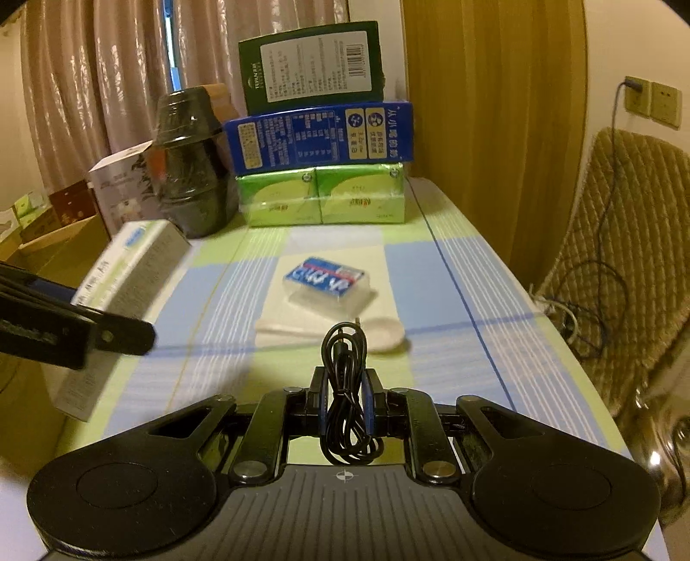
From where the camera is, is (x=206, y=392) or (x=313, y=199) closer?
(x=206, y=392)

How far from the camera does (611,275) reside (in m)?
0.538

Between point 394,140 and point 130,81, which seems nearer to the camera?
point 394,140

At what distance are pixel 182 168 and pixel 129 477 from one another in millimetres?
516

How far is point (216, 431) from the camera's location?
2.78 inches

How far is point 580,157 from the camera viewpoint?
0.635 m

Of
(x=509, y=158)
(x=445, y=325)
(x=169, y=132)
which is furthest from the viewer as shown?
(x=509, y=158)

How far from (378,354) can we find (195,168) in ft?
1.336

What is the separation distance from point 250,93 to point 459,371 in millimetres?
453

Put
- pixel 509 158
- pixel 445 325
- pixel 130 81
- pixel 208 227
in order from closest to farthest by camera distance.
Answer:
pixel 445 325
pixel 208 227
pixel 509 158
pixel 130 81

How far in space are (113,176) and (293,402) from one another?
1.887 feet

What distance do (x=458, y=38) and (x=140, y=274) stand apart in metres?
0.707

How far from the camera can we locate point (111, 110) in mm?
1061

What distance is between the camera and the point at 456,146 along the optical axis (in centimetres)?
62.5

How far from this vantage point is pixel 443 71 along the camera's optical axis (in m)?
0.522

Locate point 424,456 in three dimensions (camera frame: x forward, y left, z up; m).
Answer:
(0.060, -0.017, -0.033)

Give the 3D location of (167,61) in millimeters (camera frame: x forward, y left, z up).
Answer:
(1001, 798, 1073)

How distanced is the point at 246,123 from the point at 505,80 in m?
0.561

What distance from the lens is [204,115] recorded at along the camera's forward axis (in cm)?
40.1

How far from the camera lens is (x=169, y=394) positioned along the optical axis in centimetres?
26.8

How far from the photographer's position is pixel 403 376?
0.270m

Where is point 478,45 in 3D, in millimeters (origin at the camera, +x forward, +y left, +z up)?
(480, -283, 534)

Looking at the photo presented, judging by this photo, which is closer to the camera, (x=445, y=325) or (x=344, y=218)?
(x=445, y=325)
